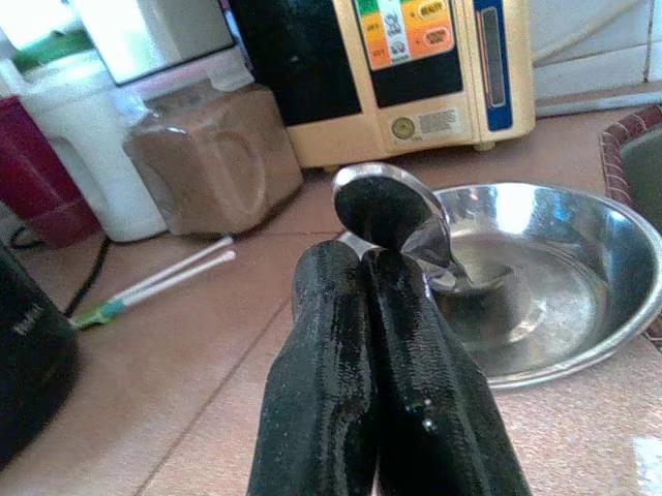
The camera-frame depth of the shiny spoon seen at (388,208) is 9 centimetres.
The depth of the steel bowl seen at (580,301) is 19 centimetres.
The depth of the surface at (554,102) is 43 centimetres.
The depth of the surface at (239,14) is 36 centimetres.
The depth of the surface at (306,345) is 6 centimetres.
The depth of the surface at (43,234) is 48 centimetres.
